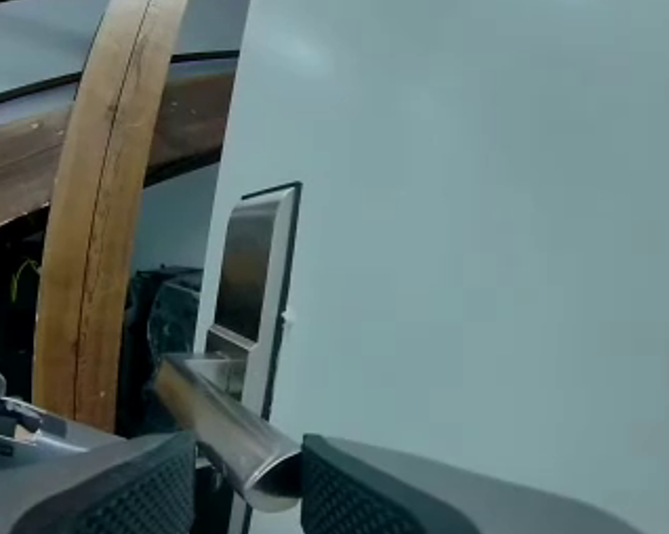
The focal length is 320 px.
point (404, 72) depth: 17 cm
camera range to point (314, 249): 19 cm
estimated depth of point (369, 421): 15 cm
